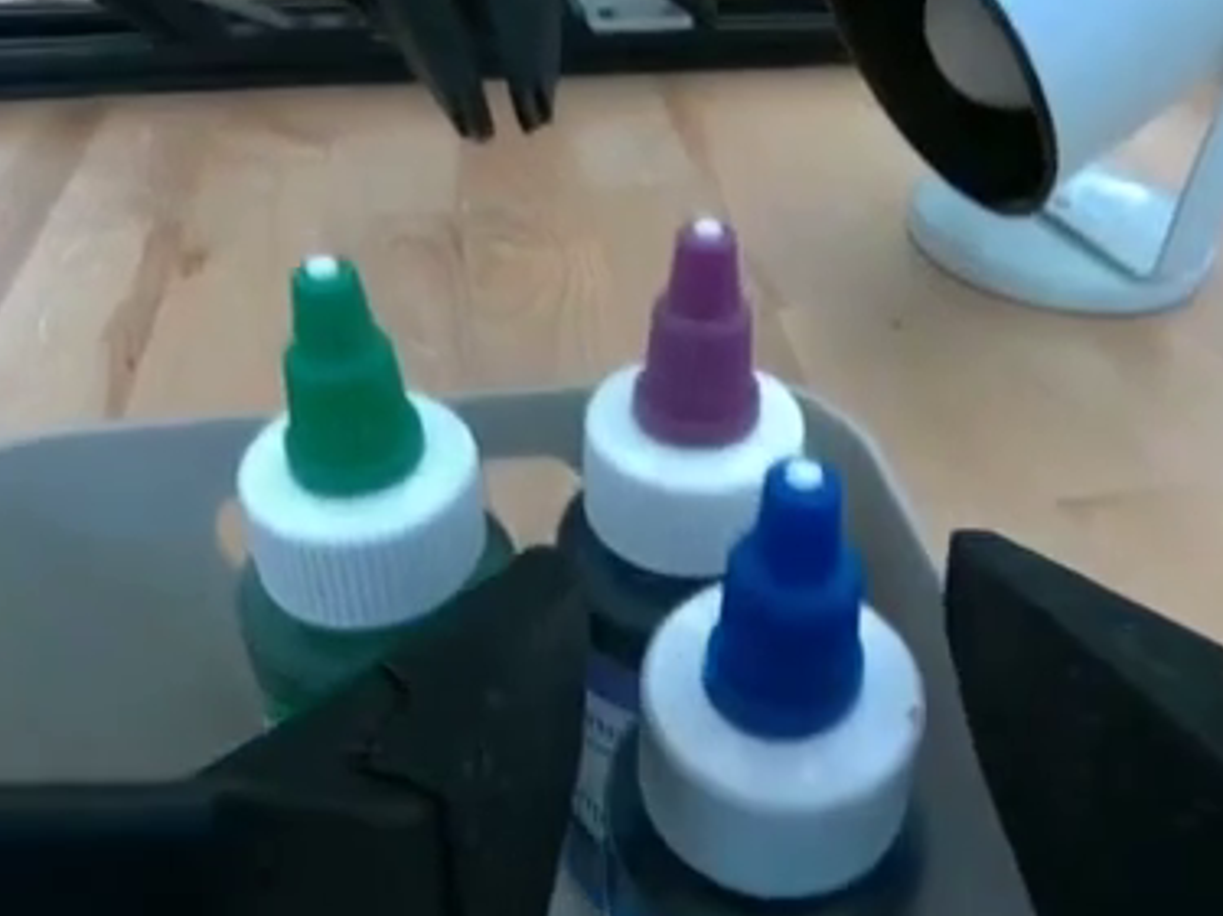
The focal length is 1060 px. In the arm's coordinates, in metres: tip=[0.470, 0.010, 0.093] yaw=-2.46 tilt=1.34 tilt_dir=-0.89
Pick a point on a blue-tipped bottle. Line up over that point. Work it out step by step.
Blue-tipped bottle: at (764, 819)
Spot straight below the gripper: below the picture
Gap right in the picture ≈ -0.003 m
Gap up in the picture ≈ -0.027 m, ignoring height (the point only appears above the landing spot because of the viewpoint)
Picture right, in the arm's axes = (cos(yaw), sin(yaw)) = (cos(-2.46), sin(-2.46)) = (-0.777, -0.630)
Picture up, in the arm's axes = (-sin(yaw), cos(yaw)) = (0.630, -0.777)
Move = gap right × picture right + gap up × picture up = -0.003 × (-0.777, -0.630) + (-0.027) × (0.630, -0.777) = (-0.015, 0.023) m
New position = tip + move = (0.470, 0.010) + (-0.015, 0.023) = (0.455, 0.033) m
Distance to move = √((-0.015)² + 0.023²) = 0.027 m
Lined up to begin with (within 0.02 m)? 0.027 ≥ 0.02, so no
